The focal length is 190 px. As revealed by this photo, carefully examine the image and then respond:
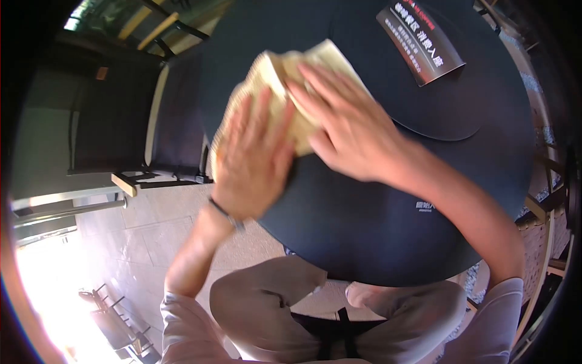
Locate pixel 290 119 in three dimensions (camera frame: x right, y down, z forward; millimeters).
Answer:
(-7, -88, 233)

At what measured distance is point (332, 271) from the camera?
0.261m

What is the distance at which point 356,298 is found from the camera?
559 mm

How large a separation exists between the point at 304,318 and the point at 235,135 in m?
0.653

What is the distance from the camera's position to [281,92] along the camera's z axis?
0.732 ft

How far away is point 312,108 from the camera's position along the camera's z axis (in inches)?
8.33

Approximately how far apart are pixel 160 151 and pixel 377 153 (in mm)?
670

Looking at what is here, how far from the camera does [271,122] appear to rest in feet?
0.756

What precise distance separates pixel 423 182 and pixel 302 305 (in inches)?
31.39

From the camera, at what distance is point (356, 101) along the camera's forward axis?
0.196 metres

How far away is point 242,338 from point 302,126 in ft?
1.228

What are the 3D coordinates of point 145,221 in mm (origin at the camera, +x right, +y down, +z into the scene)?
(-994, 228, 919)

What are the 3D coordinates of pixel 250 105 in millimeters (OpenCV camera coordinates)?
(-64, -115, 238)

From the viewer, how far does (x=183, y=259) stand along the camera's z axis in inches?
8.61

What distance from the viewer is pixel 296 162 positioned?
243 mm

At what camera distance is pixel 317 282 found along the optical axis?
0.577 metres
